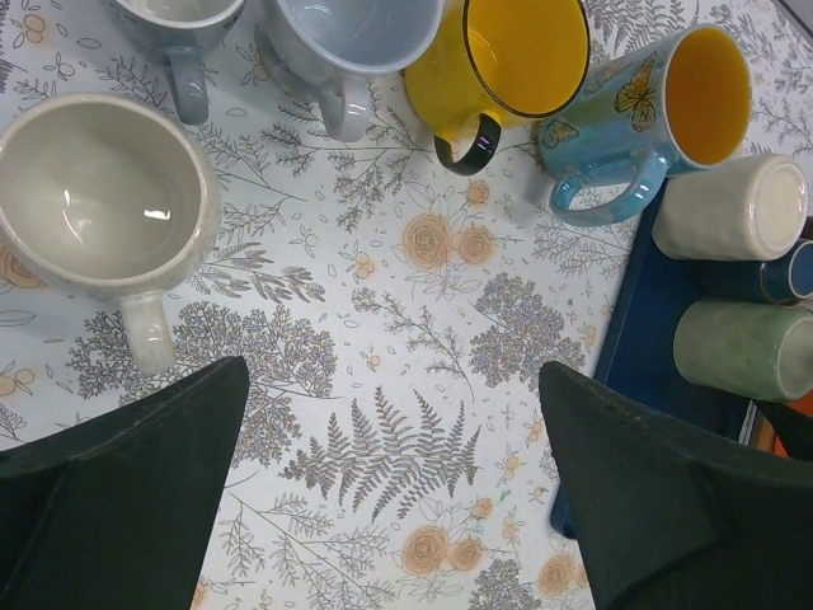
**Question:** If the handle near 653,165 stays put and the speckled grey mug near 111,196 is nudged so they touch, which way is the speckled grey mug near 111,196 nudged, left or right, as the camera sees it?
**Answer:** right

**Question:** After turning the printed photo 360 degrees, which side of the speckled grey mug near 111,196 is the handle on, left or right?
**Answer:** right

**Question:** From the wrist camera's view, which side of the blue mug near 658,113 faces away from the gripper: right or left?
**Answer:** right

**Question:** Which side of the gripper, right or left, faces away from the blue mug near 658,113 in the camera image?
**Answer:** left

